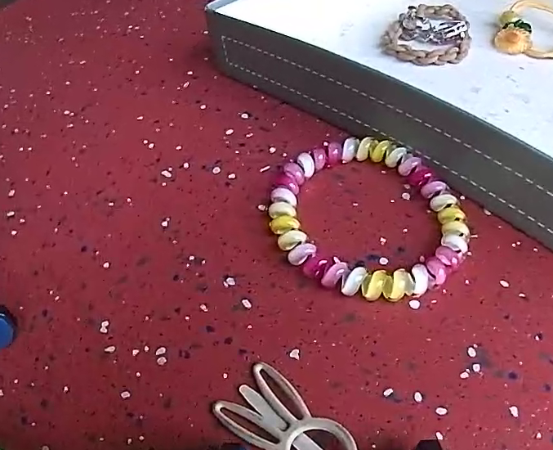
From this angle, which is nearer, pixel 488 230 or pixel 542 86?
pixel 488 230

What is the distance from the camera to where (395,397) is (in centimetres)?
12.9

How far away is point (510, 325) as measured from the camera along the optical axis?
140 millimetres

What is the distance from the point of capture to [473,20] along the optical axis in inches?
10.32

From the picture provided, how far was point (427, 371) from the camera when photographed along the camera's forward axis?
13.4 cm

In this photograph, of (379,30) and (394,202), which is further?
(379,30)

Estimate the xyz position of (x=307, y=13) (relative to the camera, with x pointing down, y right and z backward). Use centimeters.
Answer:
(-12.1, 1.5, -26.9)

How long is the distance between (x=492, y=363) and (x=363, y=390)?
4.0 centimetres

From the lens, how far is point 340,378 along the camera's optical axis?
0.444 ft

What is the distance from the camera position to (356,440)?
0.403 feet

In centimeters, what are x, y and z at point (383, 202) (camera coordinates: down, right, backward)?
(-0.9, 3.8, -17.7)

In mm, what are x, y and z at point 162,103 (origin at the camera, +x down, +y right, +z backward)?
(-60, -55, -236)

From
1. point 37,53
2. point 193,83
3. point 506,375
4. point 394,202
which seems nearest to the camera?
point 506,375

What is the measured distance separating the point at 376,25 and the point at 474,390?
8.14 inches

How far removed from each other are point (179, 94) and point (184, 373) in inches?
5.76

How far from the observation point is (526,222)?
0.516 feet

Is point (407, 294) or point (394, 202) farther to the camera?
point (394, 202)

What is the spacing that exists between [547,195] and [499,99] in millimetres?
82

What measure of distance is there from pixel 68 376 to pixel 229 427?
5.7 cm

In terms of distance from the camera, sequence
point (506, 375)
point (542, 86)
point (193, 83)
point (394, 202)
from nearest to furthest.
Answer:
1. point (506, 375)
2. point (394, 202)
3. point (542, 86)
4. point (193, 83)

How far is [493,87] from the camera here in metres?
0.214

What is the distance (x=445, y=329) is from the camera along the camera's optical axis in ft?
0.464
